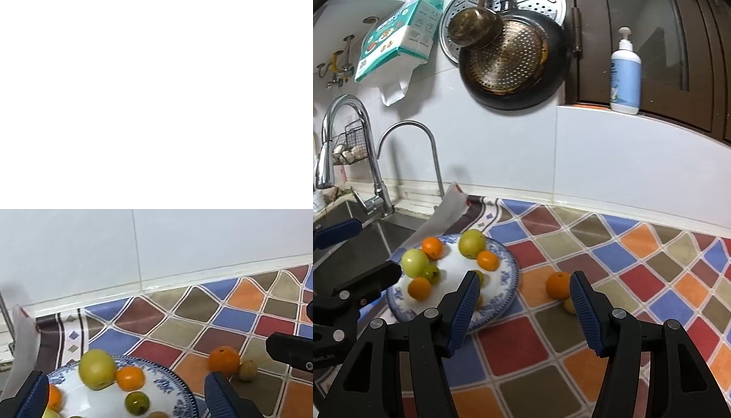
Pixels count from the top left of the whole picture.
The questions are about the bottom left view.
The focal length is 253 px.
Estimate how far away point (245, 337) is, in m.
0.371
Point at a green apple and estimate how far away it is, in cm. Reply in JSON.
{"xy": [98, 369], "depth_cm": 29.8}
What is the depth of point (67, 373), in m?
0.340
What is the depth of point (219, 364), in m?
0.295
